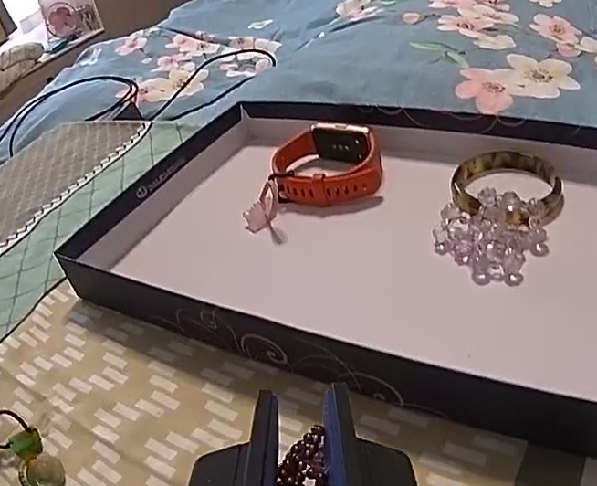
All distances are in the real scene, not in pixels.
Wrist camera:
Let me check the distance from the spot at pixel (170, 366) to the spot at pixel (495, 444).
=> Straight line: 14.7 cm.
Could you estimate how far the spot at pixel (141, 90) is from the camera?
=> Its depth is about 89.6 cm.
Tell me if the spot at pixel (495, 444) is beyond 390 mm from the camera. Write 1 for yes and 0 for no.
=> 0
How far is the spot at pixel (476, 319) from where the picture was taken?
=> 23.1 cm from the camera.
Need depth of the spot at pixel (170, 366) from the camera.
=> That's 25.0 cm.
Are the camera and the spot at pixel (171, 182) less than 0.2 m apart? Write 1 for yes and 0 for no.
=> 0
